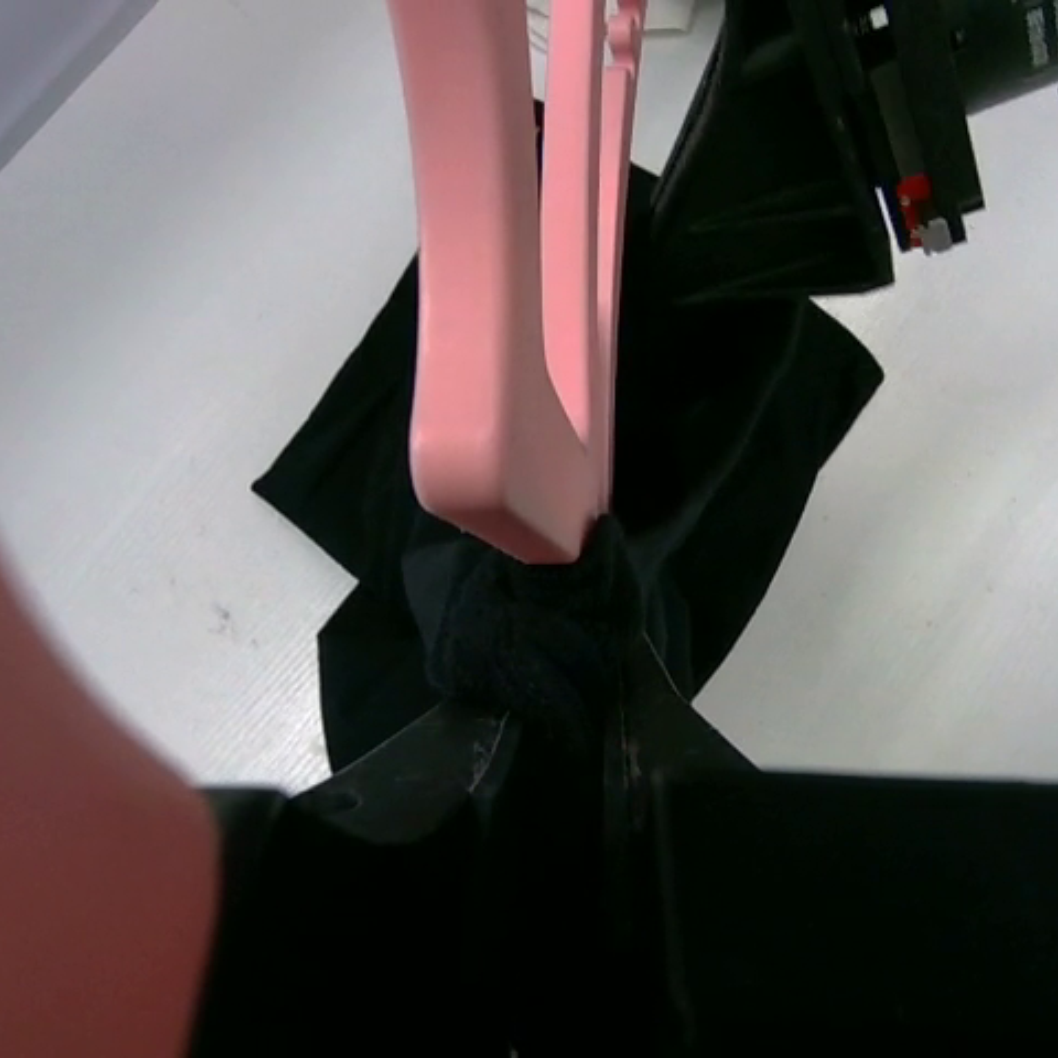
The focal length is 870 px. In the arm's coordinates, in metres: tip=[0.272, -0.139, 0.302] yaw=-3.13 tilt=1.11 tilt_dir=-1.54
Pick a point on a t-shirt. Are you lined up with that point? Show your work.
T-shirt: pixel (538, 629)
Going straight down, the gripper lands at: (574, 639)
Error right in the image ≈ -0.001 m
Error up in the image ≈ -0.004 m
Image right, in the arm's axes = (cos(yaw), sin(yaw)) = (cos(-3.13), sin(-3.13)) = (-1.000, -0.012)
Image up, in the arm's axes = (-sin(yaw), cos(yaw)) = (0.012, -1.000)
Move = error right × image right + error up × image up = -0.001 × (-1.000, -0.012) + (-0.004) × (0.012, -1.000) = (0.001, 0.004) m
Goal = tip + move = (0.272, -0.139) + (0.001, 0.004) = (0.273, -0.135) m
Distance to move = √(0.001² + 0.004²) = 0.004 m
Lined up (within 0.02 m)? 0.004 < 0.02, so yes
